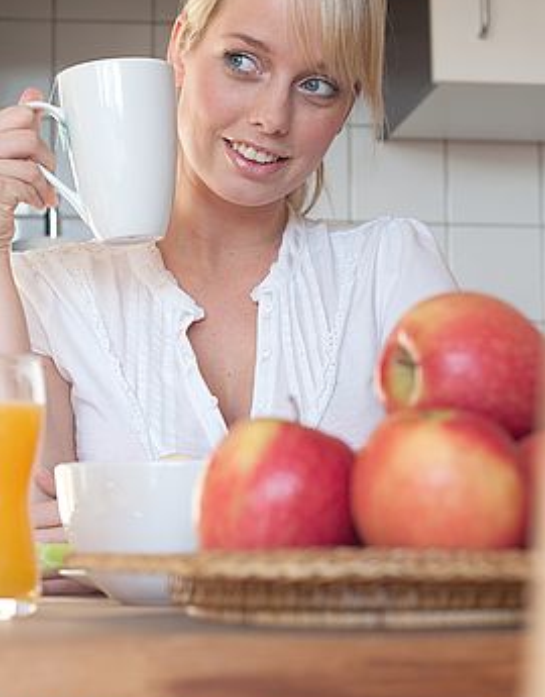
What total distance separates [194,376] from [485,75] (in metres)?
1.24

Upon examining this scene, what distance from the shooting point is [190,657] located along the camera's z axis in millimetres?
550

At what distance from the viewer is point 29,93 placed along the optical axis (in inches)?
48.9

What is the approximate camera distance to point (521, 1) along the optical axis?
2.52 m

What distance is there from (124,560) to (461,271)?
7.40 ft

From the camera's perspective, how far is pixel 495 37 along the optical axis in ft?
8.22

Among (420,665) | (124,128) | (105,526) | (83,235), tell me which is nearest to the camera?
(420,665)

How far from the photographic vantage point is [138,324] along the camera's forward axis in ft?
4.72

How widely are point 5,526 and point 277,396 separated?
0.63m

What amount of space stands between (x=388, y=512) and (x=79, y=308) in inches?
33.1

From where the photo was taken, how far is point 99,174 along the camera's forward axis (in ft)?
3.74

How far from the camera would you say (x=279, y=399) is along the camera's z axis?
1400mm

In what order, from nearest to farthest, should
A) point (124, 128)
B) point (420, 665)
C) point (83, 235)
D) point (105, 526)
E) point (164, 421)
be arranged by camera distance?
point (420, 665) → point (105, 526) → point (124, 128) → point (164, 421) → point (83, 235)

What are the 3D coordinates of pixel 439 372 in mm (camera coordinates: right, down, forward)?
(67, 10, 681)

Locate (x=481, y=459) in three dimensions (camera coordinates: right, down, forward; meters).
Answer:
(0.08, 0.04, 0.61)

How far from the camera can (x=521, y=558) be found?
581 millimetres

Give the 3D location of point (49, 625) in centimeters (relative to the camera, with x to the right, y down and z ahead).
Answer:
(-9, 11, 67)

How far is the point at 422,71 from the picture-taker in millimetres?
2558

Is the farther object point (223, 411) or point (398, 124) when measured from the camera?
point (398, 124)

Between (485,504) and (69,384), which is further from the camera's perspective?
(69,384)

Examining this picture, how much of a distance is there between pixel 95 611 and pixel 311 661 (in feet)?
0.81

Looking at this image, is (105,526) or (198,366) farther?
(198,366)

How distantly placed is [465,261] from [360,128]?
28cm
